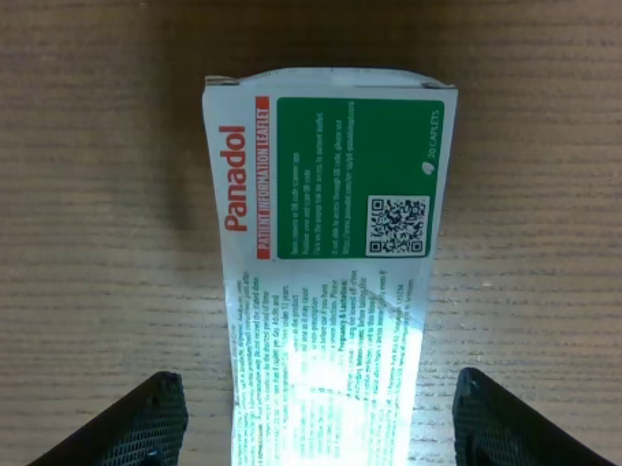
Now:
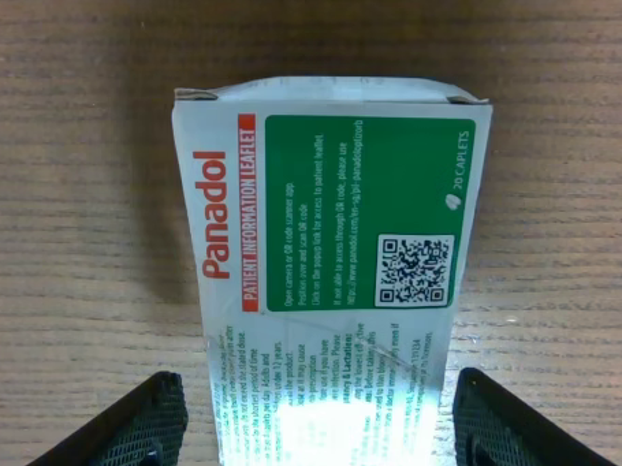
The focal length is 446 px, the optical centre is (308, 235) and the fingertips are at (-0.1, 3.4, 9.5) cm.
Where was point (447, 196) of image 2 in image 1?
[423, 163]
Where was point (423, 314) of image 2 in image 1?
[405, 263]
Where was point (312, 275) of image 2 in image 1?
[314, 229]
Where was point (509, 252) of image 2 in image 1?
[482, 223]
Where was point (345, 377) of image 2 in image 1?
[341, 317]
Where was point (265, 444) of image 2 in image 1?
[274, 377]
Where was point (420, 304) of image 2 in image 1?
[403, 254]
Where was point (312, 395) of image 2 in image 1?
[314, 332]
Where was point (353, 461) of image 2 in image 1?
[349, 392]
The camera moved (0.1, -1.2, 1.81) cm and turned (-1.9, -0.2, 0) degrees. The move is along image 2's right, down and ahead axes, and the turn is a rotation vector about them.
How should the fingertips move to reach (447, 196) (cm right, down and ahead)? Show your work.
In image 1: (423, 163)
Lens distortion: small
With the camera's turn undone = (423, 163) rotated by (1.9, 0.2, 0) degrees = (425, 148)
Disparity in y = 148 - 196 = -48 px
Pixels from centre = 148 - 235 = -87 px
Depth = (focal length · move down - pixels from centre · move ahead) / disparity = (446 · (-1.2) - (-87) · 1.81) / (-48) = (-535.2 - (-157.47)) / (-48) = -377.73 / (-48) = 7.9 cm
Right of the camera = (x - centre x) · depth / focal length = (447 - 308) · 7.9 / 446 = 2.5 cm
Down from the camera = (y - centre y) · depth / focal length = (196 - 235) · 7.9 / 446 = -0.7 cm
Offset = (right, down, depth) - fingertips = (2.5, -0.7, 7.9) - (-0.1, 3.4, 9.5) = (2.6, -4.1, -1.6) cm
Would the fingertips close on that exact spot? no
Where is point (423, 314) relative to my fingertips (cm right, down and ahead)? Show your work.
In image 1: (405, 263)
Lens distortion: small
With the camera's turn undone = (405, 263) rotated by (1.9, 0.2, 0) degrees = (406, 248)
Disparity in y = 248 - 314 = -66 px
Pixels from centre = 248 - 235 = 13 px
Depth = (focal length · move down - pixels from centre · move ahead) / disparity = (446 · (-1.2) - 13 · 1.81) / (-66) = (-535.2 - 23.53) / (-66) = -558.73 / (-66) = 8.5 cm
Right of the camera = (x - centre x) · depth / focal length = (423 - 308) · 8.5 / 446 = 2.2 cm
Down from the camera = (y - centre y) · depth / focal length = (314 - 235) · 8.5 / 446 = 1.5 cm
Offset = (right, down, depth) - fingertips = (2.2, 1.5, 8.5) - (-0.1, 3.4, 9.5) = (2.3, -1.9, -1.0) cm
Would the fingertips close on that exact spot? no
